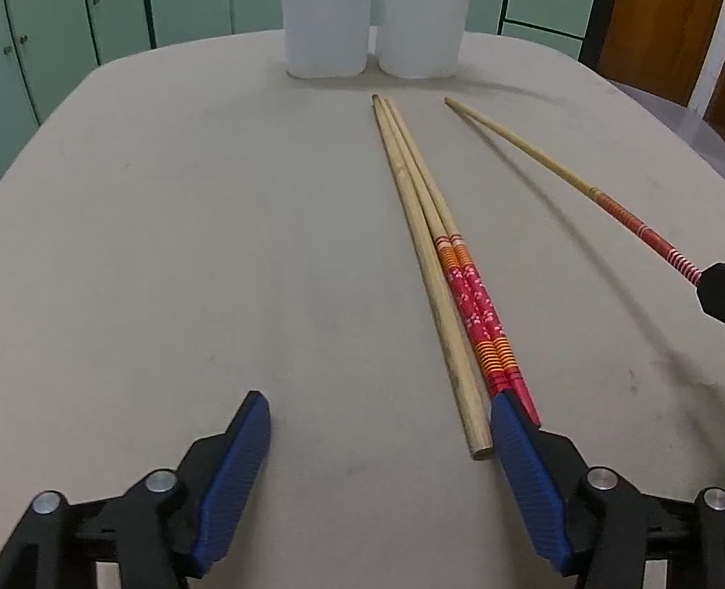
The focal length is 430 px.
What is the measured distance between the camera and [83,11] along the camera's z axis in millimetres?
1129

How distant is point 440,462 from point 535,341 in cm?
6.1

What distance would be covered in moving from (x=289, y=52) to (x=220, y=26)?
71.10 inches

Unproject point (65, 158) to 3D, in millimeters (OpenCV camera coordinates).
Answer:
(-211, -93, 232)

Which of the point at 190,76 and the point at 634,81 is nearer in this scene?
the point at 190,76

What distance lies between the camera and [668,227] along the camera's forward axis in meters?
0.202

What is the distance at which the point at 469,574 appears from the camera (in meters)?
0.097

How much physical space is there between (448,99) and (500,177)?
96 millimetres

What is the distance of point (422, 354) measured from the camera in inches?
5.73

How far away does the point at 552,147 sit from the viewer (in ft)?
0.816

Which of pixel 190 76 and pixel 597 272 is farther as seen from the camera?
pixel 190 76

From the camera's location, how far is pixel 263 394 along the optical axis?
0.134m

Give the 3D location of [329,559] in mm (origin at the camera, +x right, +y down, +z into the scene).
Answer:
(-10, 73, 101)

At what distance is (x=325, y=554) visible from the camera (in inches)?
3.99

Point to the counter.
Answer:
(140, 265)

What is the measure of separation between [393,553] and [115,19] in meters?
2.111

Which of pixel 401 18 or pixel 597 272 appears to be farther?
pixel 401 18

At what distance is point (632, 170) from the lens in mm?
242
